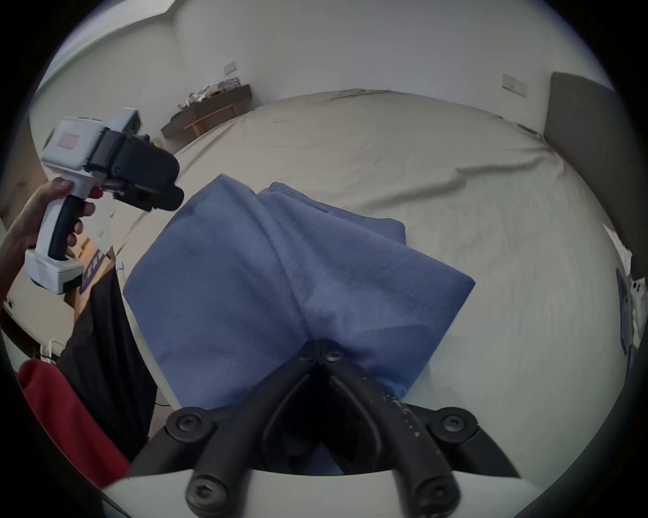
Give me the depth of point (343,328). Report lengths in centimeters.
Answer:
10.0 centimeters
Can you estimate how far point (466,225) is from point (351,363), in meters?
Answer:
0.169 meters
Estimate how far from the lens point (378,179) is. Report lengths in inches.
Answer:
8.4 inches
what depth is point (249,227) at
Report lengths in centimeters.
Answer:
13.8 centimeters
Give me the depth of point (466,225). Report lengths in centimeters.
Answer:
15.4 centimeters
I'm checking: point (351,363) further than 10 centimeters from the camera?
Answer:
Nope
